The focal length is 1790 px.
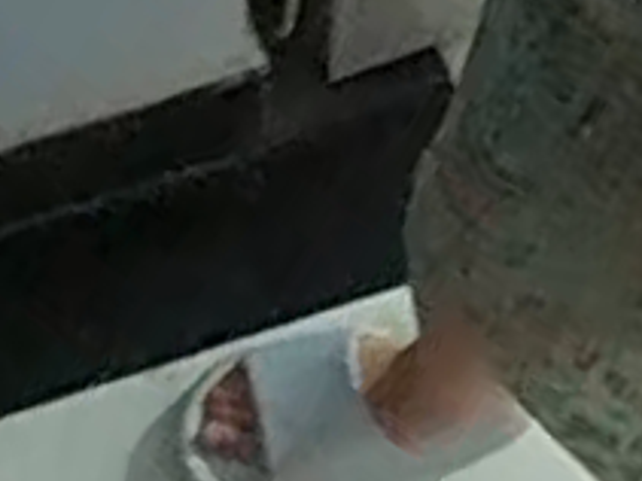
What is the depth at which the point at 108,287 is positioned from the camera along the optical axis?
132.3cm

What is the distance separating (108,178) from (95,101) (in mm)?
93

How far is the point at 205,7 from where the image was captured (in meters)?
1.185

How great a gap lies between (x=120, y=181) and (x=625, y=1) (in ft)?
3.052

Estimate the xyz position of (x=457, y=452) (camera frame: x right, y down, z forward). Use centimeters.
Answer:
(9.8, 15.2, 130.2)

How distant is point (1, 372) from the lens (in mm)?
1291

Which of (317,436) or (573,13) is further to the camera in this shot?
(317,436)

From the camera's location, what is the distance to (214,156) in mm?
1337

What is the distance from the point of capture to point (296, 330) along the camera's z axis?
1.297m

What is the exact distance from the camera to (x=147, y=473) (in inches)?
50.81

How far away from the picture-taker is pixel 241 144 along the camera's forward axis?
133.8 cm

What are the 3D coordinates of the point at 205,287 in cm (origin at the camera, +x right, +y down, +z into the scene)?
(-8.6, 3.5, 133.5)

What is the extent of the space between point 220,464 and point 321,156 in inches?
10.26

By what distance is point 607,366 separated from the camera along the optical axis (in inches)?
35.71

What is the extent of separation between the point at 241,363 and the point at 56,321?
0.142 m

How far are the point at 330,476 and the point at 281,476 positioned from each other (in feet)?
0.205

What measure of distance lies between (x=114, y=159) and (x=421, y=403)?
0.292 m

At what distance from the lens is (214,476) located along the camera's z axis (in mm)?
1262

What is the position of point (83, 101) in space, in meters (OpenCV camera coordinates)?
(-0.163, -0.095, 1.221)
